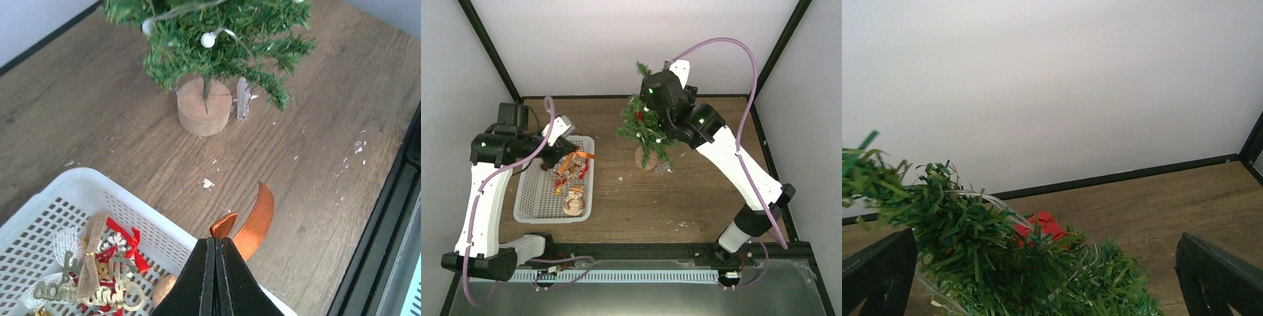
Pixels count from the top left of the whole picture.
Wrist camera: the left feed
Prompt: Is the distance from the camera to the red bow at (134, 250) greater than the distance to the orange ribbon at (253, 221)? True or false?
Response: true

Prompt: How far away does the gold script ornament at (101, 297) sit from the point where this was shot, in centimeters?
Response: 34.6

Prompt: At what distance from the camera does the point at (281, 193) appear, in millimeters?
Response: 443

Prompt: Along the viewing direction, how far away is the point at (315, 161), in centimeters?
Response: 47.3

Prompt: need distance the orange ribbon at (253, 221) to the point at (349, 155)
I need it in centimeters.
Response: 43.7

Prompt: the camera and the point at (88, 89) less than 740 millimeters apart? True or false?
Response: true

